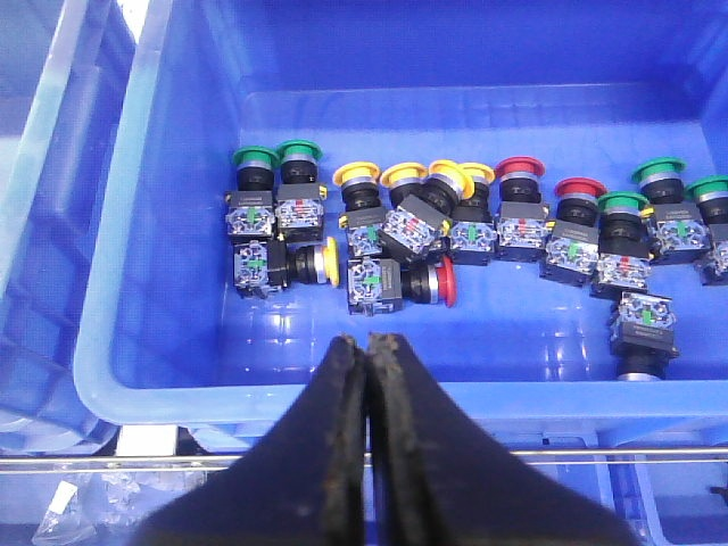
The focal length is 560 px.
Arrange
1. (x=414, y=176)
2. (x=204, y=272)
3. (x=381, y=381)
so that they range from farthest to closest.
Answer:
(x=414, y=176), (x=204, y=272), (x=381, y=381)

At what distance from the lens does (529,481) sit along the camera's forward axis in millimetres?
67

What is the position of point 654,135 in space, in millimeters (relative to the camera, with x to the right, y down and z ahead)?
(247, -95, 479)

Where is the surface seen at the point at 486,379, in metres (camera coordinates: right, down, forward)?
(0.086, 0.093, 0.395)

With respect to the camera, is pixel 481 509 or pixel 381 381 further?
pixel 381 381

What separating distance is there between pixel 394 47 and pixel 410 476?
0.433m

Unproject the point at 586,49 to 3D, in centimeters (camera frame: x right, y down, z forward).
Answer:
(18.4, -16.5, 46.7)

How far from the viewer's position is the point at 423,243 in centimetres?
38.0

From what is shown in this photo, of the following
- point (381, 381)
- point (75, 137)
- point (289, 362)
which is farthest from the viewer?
point (289, 362)

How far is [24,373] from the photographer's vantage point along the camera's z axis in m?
0.292

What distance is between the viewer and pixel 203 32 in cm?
39.3

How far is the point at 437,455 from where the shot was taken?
73mm

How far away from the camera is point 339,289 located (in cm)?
42.0

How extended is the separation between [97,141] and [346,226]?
6.98 inches

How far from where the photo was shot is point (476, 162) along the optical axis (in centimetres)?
47.2

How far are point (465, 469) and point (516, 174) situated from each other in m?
0.386

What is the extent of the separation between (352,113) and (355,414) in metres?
0.421

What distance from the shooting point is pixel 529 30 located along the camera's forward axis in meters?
0.447

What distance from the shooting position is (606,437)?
14.06 inches

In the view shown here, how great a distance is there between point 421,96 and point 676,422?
332mm

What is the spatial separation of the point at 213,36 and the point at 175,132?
0.119 metres

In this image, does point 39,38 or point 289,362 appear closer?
point 289,362
